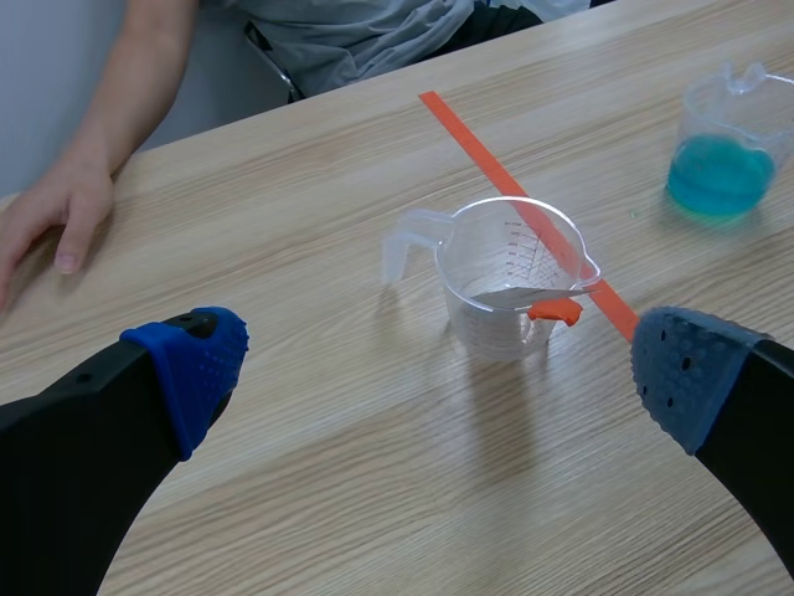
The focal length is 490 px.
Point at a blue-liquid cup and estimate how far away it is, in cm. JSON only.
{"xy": [737, 133], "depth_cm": 34.9}
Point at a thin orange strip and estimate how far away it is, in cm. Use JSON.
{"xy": [608, 301], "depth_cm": 37.6}
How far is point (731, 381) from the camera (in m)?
0.081
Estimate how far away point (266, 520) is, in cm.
30.6
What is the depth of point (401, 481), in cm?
31.4
